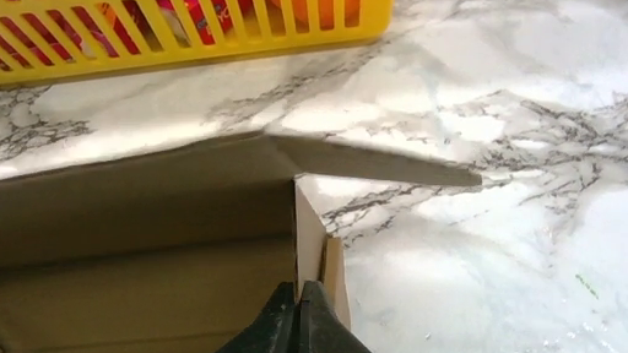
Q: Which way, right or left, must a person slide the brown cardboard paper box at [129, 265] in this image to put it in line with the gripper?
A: right
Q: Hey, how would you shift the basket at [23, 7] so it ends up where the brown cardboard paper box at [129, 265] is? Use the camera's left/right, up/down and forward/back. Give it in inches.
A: right by 2.8, down by 5.3, back by 1.3
